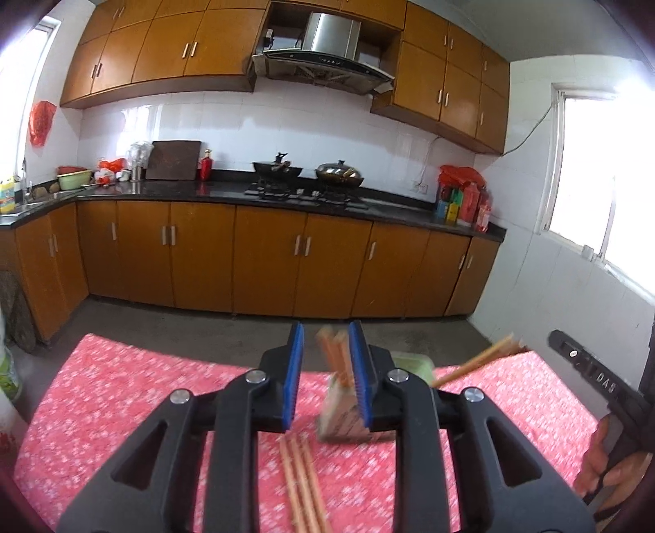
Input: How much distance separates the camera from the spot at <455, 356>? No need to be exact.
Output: 145 cm
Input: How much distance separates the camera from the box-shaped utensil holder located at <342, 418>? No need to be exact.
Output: 27 cm
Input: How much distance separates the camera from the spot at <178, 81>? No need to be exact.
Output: 101 cm
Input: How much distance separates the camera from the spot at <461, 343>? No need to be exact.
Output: 160 cm
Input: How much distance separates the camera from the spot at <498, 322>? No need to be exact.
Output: 160 cm
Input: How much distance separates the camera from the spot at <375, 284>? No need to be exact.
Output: 154 cm
